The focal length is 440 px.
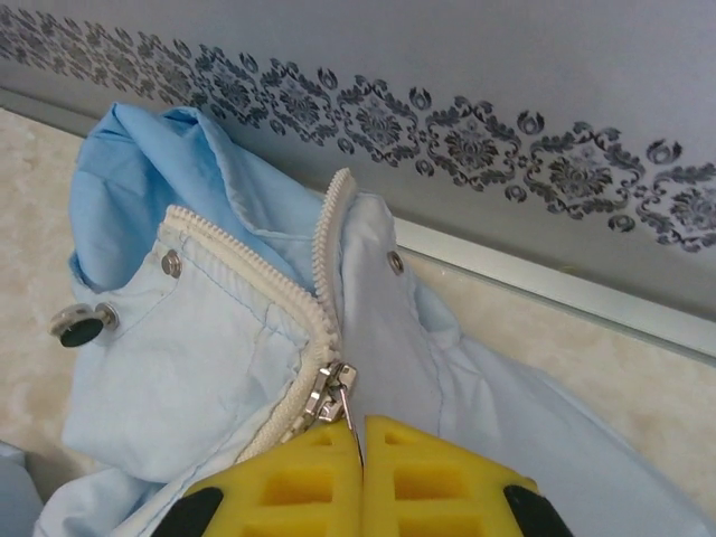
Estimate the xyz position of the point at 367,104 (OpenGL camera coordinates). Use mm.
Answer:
(6, 101, -263)

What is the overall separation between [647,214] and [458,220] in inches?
4.72

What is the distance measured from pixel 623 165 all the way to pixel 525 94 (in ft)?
0.194

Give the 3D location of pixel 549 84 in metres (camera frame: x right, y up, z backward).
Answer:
(0.085, 0.084, -0.194)

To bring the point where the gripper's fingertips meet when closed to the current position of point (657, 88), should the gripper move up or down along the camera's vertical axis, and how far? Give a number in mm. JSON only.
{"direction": "up", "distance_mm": 109}

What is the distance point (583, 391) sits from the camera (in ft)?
0.811

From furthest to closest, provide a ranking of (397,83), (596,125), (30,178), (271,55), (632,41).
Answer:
(30,178)
(271,55)
(397,83)
(596,125)
(632,41)

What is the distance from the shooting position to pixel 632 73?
0.173 metres

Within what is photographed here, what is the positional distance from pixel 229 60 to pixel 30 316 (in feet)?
0.842

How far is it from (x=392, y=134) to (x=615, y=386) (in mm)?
197

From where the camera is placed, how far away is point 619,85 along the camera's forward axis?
180 mm

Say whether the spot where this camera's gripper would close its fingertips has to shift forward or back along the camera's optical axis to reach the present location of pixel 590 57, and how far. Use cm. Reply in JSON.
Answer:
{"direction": "forward", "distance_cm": 8.3}

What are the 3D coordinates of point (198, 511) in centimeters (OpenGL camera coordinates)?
(-2.1, -3.2, -5.8)

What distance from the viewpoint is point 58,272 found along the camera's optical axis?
36.5 cm

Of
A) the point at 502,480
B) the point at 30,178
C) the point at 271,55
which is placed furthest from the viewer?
the point at 30,178

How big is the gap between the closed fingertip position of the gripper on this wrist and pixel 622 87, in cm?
17.8

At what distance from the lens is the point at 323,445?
78mm

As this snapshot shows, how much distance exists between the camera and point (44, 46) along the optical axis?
0.401 meters

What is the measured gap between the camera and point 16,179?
431 mm

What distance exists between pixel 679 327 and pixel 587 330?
52 mm

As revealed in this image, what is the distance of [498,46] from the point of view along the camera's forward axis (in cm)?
19.1

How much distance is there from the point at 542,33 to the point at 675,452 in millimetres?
216

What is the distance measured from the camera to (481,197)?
28.3 cm

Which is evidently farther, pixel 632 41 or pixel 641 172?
pixel 641 172

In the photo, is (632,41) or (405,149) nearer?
(632,41)

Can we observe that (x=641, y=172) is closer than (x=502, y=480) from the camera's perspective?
No

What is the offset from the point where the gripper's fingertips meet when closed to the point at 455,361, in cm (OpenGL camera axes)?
(5.4, -1.4, -15.2)
